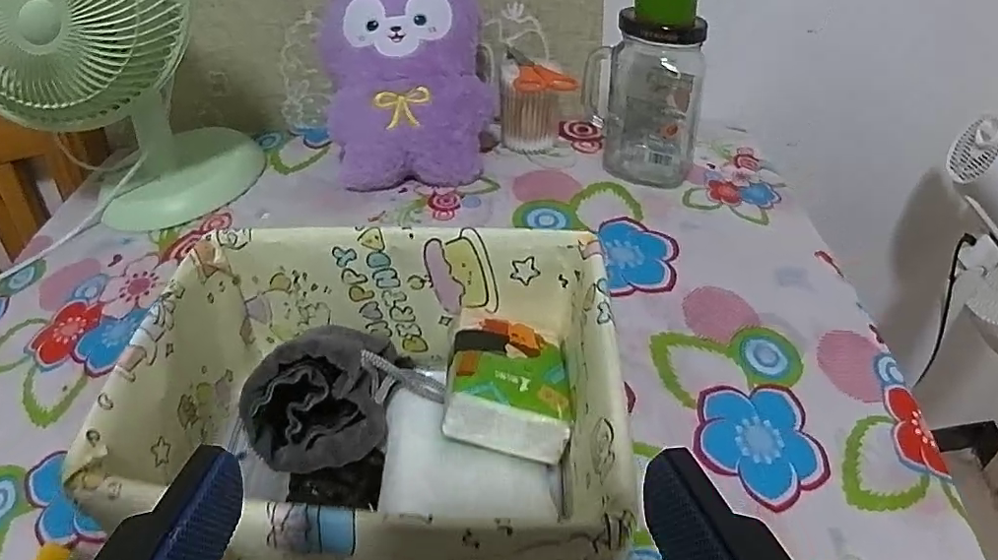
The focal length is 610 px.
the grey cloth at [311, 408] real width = 2.4 in
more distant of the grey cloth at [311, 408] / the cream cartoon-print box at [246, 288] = the cream cartoon-print box
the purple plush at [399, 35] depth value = 18.1 in
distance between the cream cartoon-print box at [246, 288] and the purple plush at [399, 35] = 10.5 in
